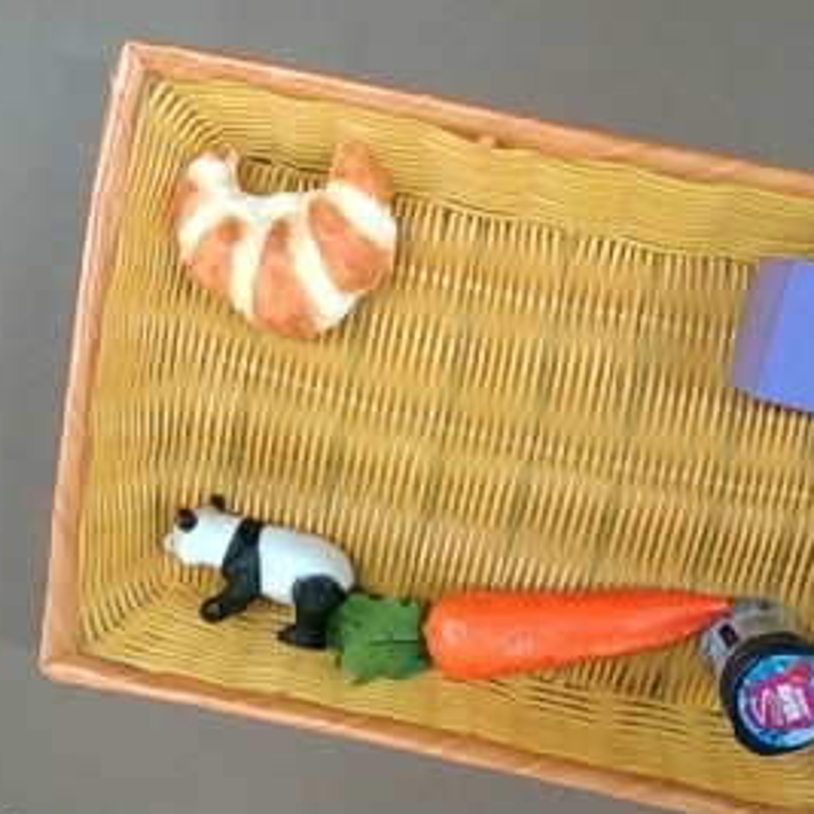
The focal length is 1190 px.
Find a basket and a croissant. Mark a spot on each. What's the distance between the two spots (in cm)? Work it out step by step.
Basket: at (519, 419), depth ≈ 57.1 cm
Croissant: at (291, 254), depth ≈ 52.1 cm
Gap in the image plane ≈ 12.6 cm
Depth gap = 57.1 − 52.1 = 5.0 cm
Total distance = √(gap in the image plane² + depth gap²) = √(12.6² + 5.0²) = 13.6 cm
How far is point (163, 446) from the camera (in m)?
0.575
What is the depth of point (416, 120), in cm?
50.4
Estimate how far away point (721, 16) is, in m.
0.550
